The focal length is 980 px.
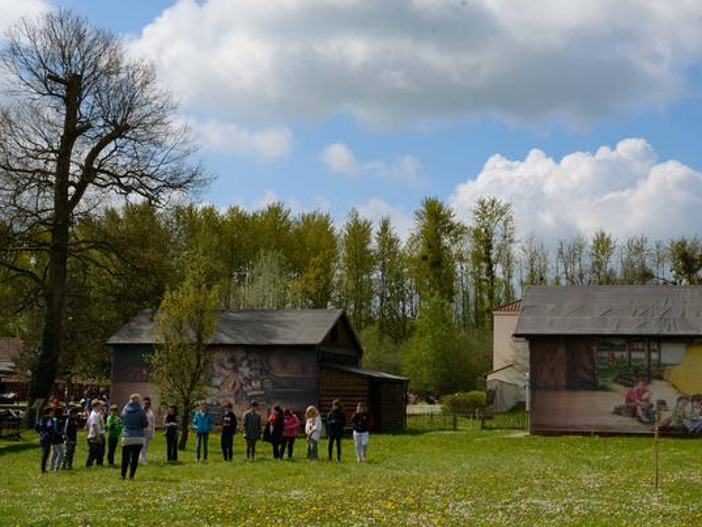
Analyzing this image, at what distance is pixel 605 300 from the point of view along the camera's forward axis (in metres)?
40.8

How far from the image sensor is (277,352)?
4126cm

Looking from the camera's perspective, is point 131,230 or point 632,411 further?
point 131,230

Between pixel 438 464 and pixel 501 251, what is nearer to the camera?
pixel 438 464

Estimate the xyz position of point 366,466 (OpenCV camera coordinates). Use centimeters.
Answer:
(41, 520, 2501)

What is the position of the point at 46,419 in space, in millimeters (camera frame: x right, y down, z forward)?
(-7114, 3644, 23205)

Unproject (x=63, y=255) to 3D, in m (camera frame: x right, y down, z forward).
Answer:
(-12.38, -0.33, 42.79)

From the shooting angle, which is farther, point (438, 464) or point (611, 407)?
point (611, 407)

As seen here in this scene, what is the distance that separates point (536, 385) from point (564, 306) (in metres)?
3.83

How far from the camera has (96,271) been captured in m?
54.0

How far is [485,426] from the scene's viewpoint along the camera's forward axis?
4422cm

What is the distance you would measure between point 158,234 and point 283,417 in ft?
84.7

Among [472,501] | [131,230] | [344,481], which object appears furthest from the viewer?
[131,230]

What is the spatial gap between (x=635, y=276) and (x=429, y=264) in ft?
58.7

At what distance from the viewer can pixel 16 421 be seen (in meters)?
41.3

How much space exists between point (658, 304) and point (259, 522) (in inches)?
1149

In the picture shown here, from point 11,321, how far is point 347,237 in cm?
2616

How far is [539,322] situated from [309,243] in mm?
36017

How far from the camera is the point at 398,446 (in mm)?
33158

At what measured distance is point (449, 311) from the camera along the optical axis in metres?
67.8

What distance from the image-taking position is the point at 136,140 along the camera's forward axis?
43468 millimetres

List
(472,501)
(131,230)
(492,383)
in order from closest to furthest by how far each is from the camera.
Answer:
(472,501)
(131,230)
(492,383)

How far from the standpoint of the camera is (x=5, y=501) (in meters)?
17.4
